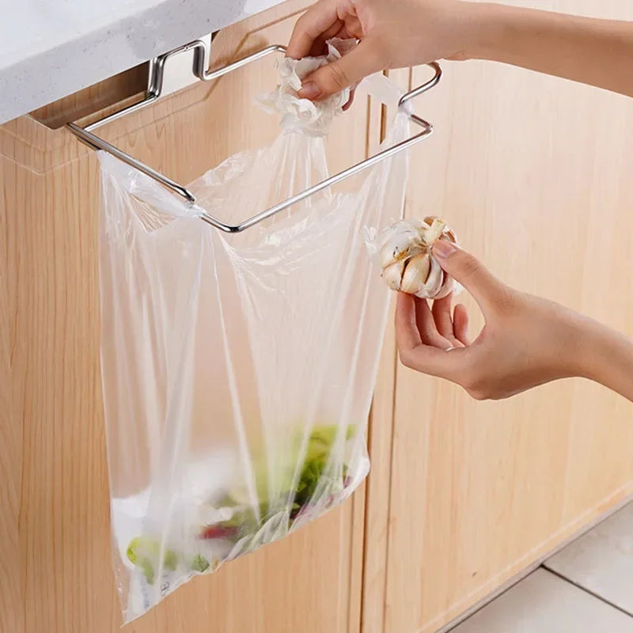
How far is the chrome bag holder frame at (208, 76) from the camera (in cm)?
153.2
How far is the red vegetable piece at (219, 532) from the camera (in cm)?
160.8
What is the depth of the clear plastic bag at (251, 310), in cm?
158.2
